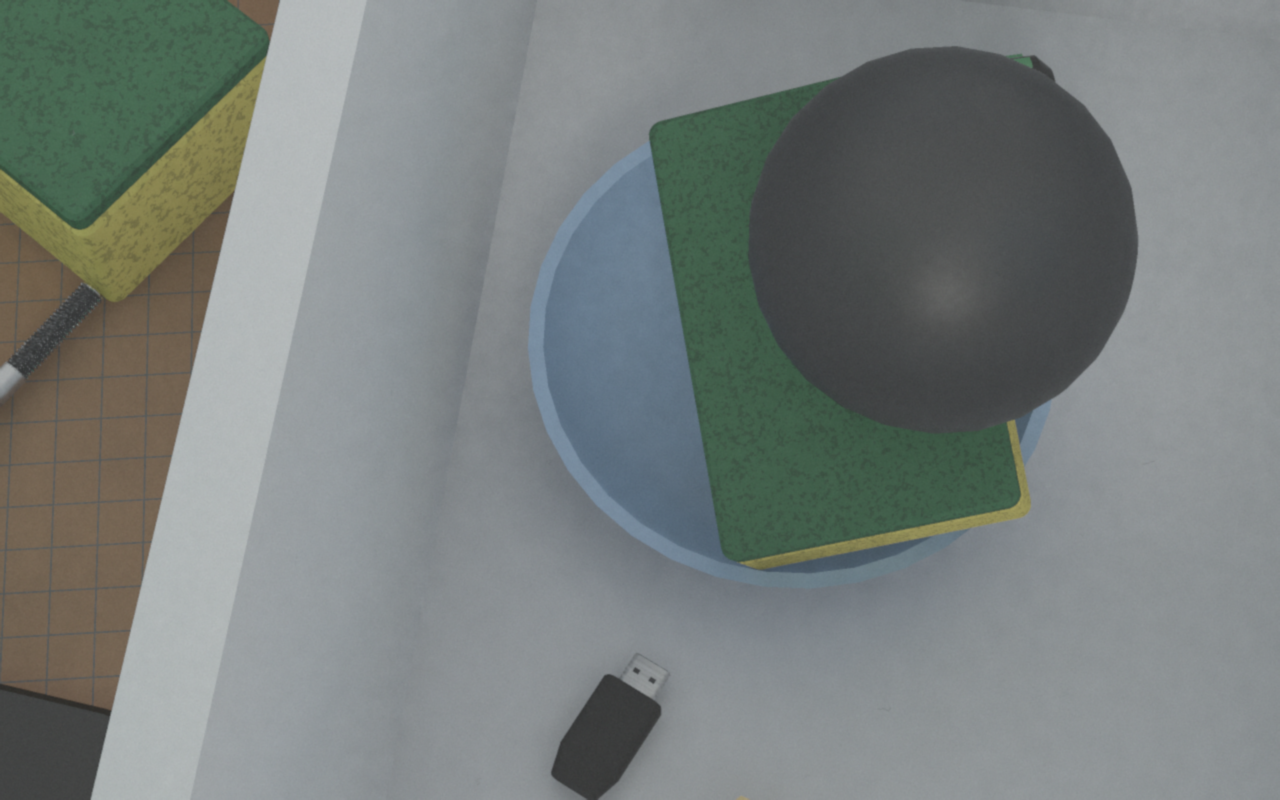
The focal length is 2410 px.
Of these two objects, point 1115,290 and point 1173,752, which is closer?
point 1115,290

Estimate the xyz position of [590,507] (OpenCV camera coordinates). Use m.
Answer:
(-0.010, 0.022, 0.492)

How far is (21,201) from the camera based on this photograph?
0.495m

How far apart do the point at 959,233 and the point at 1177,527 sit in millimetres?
138

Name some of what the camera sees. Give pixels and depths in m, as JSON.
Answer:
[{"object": "plug", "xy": [610, 729], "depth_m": 0.466}, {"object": "ball", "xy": [943, 240], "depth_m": 0.376}]

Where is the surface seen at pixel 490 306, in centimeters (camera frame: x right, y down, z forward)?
(-3.2, -2.0, 50.9)

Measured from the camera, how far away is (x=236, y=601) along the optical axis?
311mm

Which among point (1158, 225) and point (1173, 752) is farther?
point (1158, 225)

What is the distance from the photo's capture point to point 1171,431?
19.59 inches

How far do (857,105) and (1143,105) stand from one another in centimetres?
15.8

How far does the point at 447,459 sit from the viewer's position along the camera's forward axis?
1.613 ft

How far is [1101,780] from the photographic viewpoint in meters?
0.469

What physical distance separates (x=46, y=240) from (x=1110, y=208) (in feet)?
0.768

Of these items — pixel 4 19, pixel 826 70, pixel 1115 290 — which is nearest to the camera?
pixel 1115 290

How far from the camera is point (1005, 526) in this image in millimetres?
490

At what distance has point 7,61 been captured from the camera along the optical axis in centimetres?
48.9

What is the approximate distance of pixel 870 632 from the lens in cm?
48.1

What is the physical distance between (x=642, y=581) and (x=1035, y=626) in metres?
0.079
